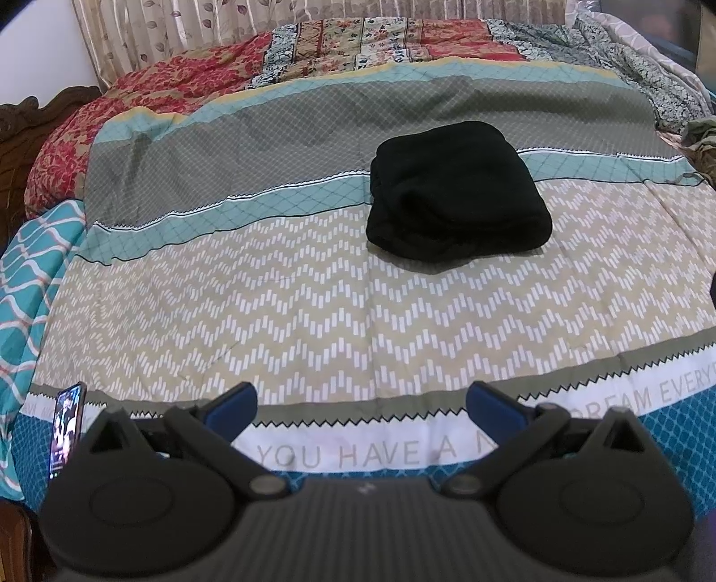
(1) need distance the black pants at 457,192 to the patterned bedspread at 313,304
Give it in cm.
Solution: about 18.7 cm
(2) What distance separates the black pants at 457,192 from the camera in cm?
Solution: about 31.9 cm
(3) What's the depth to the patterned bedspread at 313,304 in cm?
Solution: about 33.6 cm
